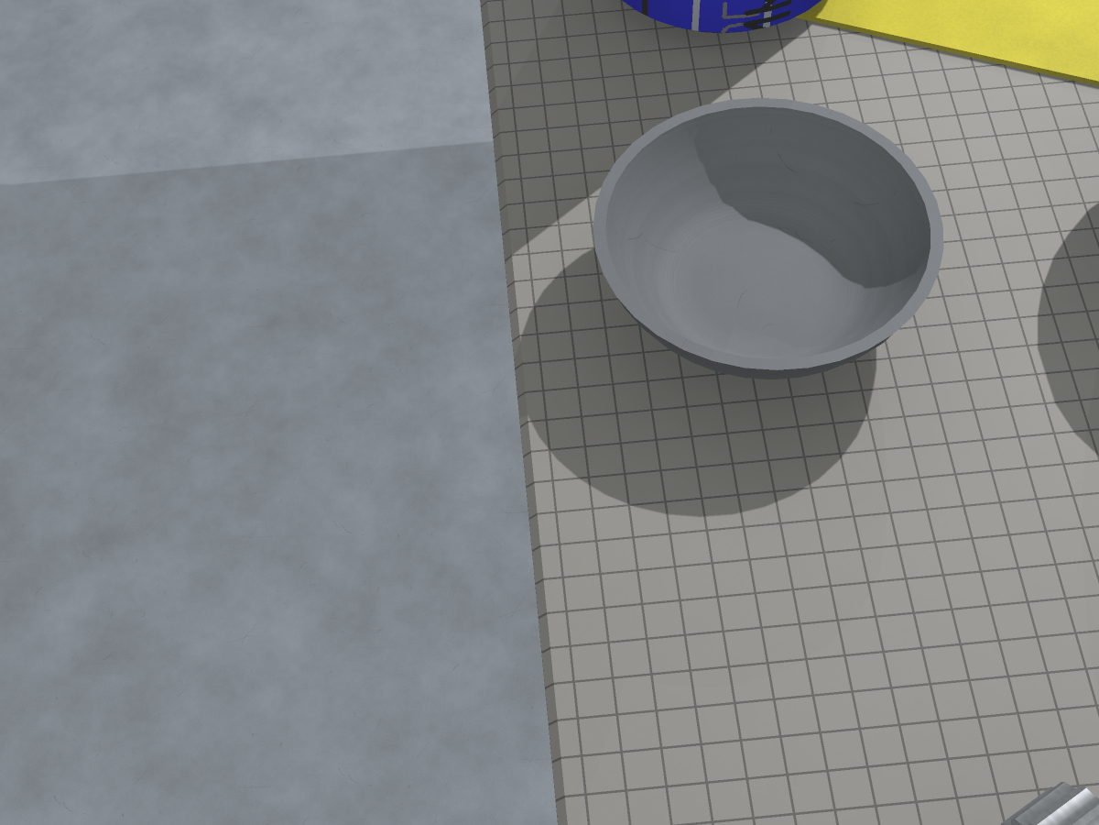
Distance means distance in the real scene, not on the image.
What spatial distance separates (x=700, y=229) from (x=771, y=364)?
0.06 meters

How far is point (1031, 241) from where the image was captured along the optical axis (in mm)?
416

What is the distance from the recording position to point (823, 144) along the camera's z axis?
0.41 m

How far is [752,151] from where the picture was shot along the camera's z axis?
1.360 ft

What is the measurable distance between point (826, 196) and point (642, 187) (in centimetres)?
4.8

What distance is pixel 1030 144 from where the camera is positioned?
43.4 cm

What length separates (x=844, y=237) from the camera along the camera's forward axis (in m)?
0.41

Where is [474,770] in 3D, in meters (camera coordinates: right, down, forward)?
(-0.055, 0.263, 1.198)

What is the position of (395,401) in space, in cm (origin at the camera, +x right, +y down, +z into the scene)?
(-13.0, -1.0, 137.7)

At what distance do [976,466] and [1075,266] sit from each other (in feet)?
0.22

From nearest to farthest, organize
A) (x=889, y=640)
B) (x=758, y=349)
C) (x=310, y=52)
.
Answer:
1. (x=889, y=640)
2. (x=758, y=349)
3. (x=310, y=52)

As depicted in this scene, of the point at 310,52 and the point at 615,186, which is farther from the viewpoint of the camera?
the point at 310,52

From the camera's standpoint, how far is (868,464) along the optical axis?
1.253 ft

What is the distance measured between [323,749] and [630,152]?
0.89m

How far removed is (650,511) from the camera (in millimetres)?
377

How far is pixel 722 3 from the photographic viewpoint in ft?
1.44

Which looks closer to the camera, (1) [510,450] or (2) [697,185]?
(2) [697,185]
